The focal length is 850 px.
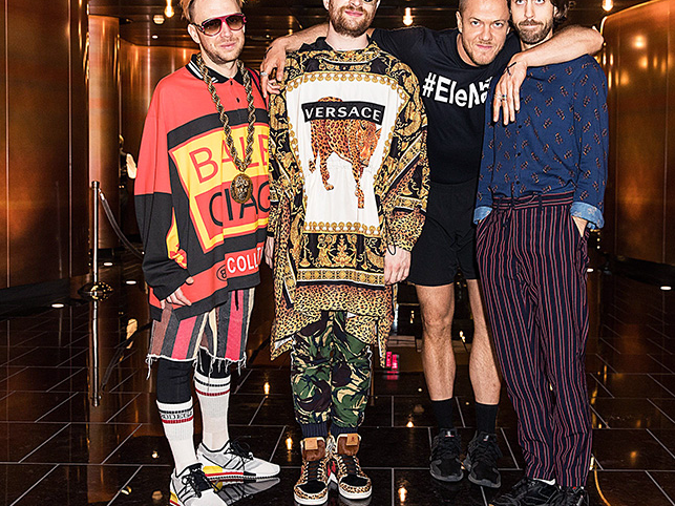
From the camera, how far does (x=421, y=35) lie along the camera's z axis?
307cm

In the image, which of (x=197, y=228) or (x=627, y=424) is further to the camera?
(x=627, y=424)

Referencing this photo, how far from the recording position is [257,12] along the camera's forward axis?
11.9m

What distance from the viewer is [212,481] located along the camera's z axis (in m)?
3.22

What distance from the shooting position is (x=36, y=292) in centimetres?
832

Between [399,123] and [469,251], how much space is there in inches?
25.8

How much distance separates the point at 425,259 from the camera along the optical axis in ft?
10.6

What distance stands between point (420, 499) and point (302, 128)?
1384 mm

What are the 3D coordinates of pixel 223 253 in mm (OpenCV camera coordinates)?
(-393, 1, 2951)

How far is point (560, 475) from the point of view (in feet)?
9.36

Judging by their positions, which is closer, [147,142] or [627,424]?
[147,142]

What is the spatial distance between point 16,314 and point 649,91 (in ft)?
25.9

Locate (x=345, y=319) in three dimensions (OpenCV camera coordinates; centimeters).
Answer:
(3, 23, 297)

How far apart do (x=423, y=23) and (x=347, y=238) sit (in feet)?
34.8

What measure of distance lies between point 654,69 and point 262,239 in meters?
8.82

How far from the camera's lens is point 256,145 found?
2947mm

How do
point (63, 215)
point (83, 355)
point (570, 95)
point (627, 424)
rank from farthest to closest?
point (63, 215)
point (83, 355)
point (627, 424)
point (570, 95)

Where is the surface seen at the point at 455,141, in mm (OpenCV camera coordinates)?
(438, -416, 3140)

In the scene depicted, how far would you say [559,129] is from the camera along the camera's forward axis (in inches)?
108

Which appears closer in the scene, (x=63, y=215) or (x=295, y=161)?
(x=295, y=161)

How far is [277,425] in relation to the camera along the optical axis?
3959mm

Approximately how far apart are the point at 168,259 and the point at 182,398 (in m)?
0.49

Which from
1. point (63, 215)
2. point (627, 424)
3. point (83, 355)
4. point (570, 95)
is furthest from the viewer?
point (63, 215)
